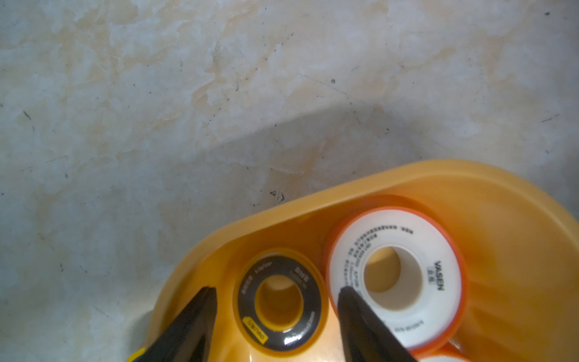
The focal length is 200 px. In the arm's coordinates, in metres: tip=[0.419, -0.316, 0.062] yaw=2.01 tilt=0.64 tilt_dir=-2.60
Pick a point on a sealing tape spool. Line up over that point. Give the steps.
Sealing tape spool: pixel (419, 308)
Spot straight below the gripper: (284, 285)
Error right in the picture ≈ 0.069 m
Error up in the picture ≈ -0.010 m
Picture right, in the arm's axes = (cos(yaw), sin(yaw)) = (cos(2.01), sin(2.01)) = (-0.425, 0.905)
Picture up, in the arm's axes = (-sin(yaw), cos(yaw)) = (-0.905, -0.425)
Move = error right × picture right + error up × picture up = 0.069 × (-0.425, 0.905) + (-0.010) × (-0.905, -0.425) = (-0.020, 0.067) m
Goal = tip + move = (0.419, -0.316) + (-0.020, 0.067) = (0.399, -0.249) m
Distance to move = √((-0.020)² + 0.067²) = 0.070 m
Lined up already (within 0.02 m)? 0.070 ≥ 0.02, so no
